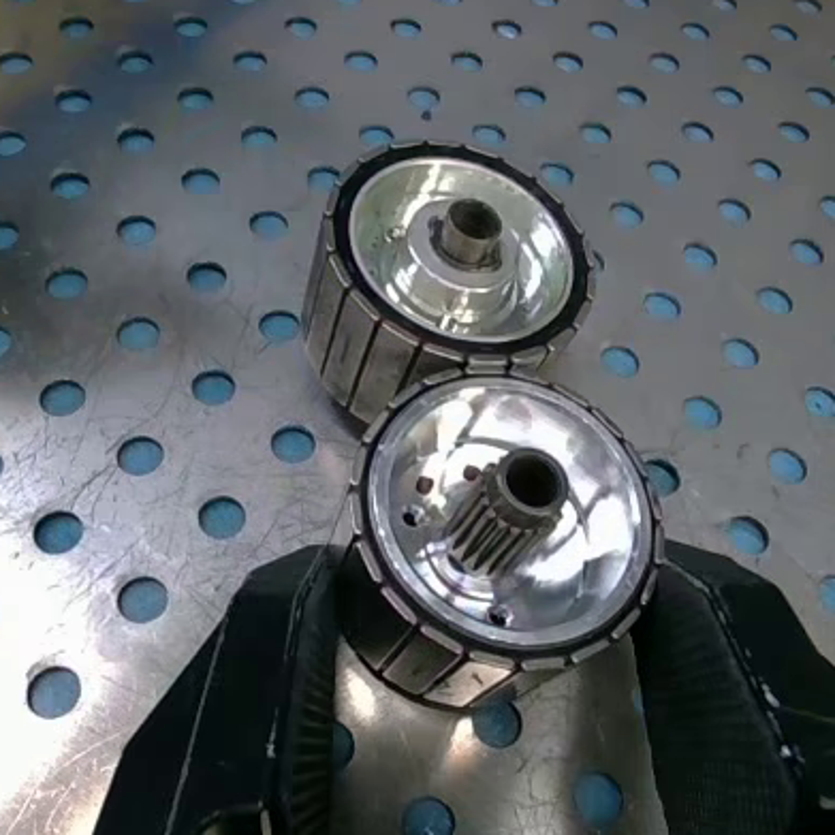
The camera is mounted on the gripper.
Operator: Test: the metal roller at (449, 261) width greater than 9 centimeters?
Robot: no
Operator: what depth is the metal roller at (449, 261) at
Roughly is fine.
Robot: approx. 11 centimeters
